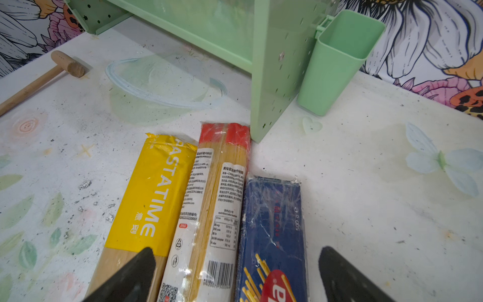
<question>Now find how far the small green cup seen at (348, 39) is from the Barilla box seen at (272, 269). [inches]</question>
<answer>Close to 12.1 in.</answer>
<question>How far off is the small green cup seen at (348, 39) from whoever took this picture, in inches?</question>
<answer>It's 9.8 in away.</answer>
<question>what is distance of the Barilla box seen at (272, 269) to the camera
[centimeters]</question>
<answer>I'd say 16.1 cm.</answer>
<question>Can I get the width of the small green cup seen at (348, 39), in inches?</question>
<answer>Maybe 2.2 in.</answer>
